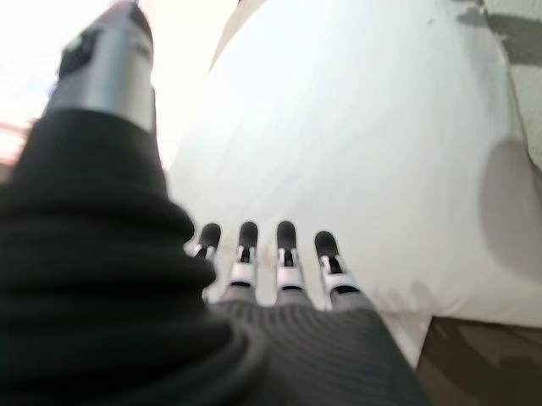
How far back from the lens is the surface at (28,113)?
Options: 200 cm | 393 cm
200 cm
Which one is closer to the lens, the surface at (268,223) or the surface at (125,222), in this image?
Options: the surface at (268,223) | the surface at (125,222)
the surface at (125,222)
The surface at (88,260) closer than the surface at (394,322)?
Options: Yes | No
Yes
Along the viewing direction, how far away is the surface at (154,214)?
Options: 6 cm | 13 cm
6 cm
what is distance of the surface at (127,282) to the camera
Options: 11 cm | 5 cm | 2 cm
5 cm
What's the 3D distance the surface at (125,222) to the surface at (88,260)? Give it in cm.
1 cm
